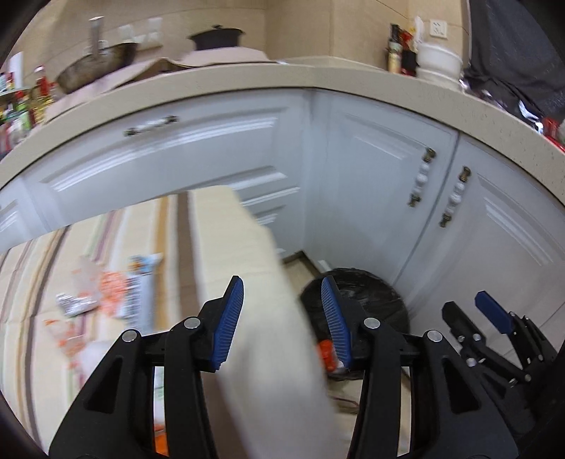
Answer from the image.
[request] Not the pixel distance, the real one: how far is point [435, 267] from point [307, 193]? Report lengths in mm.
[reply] Somewhere around 469 mm.
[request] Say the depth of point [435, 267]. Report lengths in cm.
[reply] I'd estimate 36.0 cm.
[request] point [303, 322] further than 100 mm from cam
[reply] Yes.
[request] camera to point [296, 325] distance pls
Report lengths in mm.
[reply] 187 mm from the camera.
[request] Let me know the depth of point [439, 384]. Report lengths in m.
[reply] It's about 0.041 m away.
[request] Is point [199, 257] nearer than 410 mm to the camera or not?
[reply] Yes.
